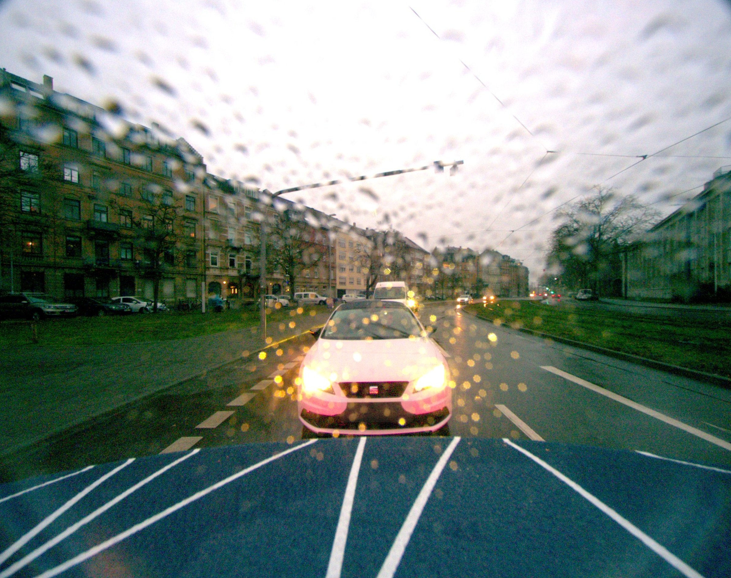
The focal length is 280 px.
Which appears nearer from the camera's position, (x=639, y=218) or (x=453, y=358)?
(x=453, y=358)

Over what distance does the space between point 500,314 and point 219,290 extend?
35.4m

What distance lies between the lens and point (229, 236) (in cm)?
3908

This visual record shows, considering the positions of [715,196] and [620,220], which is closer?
[715,196]

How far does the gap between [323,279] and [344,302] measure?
1719cm

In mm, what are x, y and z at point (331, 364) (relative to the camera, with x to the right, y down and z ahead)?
(-394, 890, 3235)

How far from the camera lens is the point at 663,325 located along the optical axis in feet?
40.0

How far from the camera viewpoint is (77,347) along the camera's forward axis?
8522 millimetres

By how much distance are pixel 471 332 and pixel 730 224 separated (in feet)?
120

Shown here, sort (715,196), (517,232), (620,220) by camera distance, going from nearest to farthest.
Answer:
(517,232)
(715,196)
(620,220)

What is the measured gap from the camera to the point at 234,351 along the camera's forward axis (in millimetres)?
8523

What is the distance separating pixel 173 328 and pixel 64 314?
29.3ft

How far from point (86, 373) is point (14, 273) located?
29207 millimetres

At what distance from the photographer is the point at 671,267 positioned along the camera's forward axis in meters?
42.2

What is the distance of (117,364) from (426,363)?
7556 millimetres

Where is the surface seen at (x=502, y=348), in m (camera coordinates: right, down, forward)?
(4.02, 1.76, 8.07)

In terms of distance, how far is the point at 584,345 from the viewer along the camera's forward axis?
7641mm

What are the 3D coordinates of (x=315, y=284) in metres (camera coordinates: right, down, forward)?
(-9.50, -0.82, 53.23)

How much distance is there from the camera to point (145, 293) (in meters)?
30.9

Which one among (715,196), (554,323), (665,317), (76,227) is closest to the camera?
(554,323)

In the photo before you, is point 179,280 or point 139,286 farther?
point 179,280

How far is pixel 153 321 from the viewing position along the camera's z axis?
16.5m

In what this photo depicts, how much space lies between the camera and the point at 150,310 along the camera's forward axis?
19.2 meters
